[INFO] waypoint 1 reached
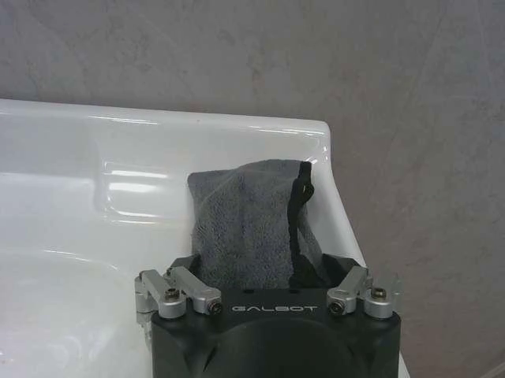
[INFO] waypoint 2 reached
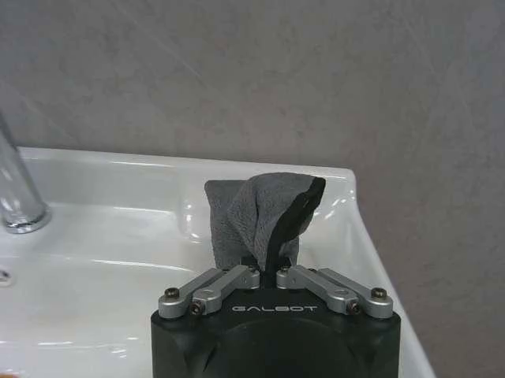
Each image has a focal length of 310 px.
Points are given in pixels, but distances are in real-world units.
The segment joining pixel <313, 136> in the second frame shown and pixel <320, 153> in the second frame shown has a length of 27 millimetres.
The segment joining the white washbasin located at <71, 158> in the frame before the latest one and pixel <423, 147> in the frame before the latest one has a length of 359 millimetres.
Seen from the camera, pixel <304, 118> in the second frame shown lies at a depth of 369 millimetres.
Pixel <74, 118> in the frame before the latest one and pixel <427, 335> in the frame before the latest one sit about 680 millimetres from each other.
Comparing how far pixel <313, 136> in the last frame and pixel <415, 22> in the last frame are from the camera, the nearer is pixel <415, 22> in the last frame.
